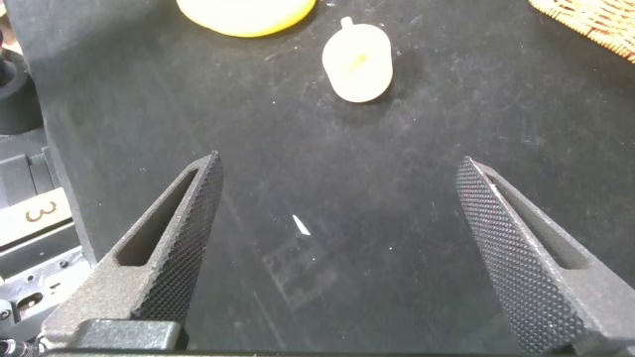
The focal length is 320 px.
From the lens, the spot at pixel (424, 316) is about 8.7 inches away.
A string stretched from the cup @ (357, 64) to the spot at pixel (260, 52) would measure 5.1 inches.
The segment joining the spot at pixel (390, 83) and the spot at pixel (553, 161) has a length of 5.5 inches.
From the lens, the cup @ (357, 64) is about 10.4 inches away.
